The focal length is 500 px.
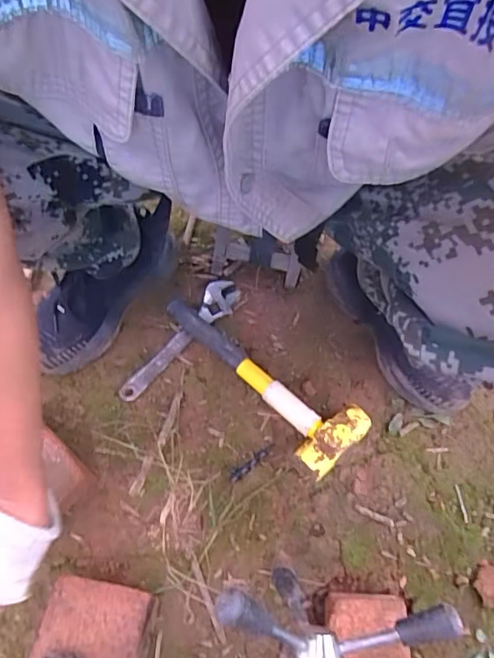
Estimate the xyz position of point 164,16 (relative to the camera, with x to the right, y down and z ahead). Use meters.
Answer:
(-0.036, -0.132, 0.225)

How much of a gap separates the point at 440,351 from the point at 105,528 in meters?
0.479

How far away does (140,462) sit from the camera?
0.663m

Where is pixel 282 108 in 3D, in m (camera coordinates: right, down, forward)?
(0.018, -0.117, 0.281)

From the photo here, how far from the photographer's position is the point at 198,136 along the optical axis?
0.307 m

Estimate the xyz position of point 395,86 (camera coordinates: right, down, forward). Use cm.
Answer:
(6.6, -10.8, 23.9)

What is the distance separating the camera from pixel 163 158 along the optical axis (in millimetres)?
321

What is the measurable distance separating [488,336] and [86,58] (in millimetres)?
283

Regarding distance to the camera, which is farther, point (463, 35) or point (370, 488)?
point (370, 488)

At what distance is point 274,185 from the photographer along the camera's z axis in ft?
1.239

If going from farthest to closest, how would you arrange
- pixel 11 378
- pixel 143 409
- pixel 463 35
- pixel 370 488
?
pixel 143 409, pixel 370 488, pixel 11 378, pixel 463 35

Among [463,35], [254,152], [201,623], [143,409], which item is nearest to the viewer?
[463,35]

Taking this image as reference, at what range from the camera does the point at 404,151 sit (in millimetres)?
254

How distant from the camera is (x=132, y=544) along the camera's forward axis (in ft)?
2.023

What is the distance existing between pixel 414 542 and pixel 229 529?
225 millimetres

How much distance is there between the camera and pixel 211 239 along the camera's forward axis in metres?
0.841

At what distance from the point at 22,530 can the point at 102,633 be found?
0.180 m

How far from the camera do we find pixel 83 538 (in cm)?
61.2

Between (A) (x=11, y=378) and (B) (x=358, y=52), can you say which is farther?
(A) (x=11, y=378)

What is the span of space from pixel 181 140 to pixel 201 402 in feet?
1.467

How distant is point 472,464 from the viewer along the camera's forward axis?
65.5cm

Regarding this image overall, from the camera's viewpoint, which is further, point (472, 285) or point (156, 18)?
point (472, 285)

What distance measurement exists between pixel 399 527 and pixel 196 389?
1.048 ft
